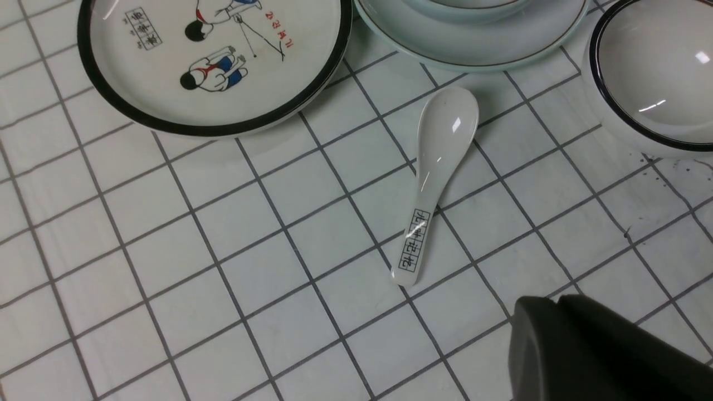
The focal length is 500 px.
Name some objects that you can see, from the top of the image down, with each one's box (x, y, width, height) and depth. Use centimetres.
1. white bowl black rim: [588, 0, 125, 152], 31.3 cm
2. white ceramic spoon: [391, 87, 88, 200], 32.9 cm

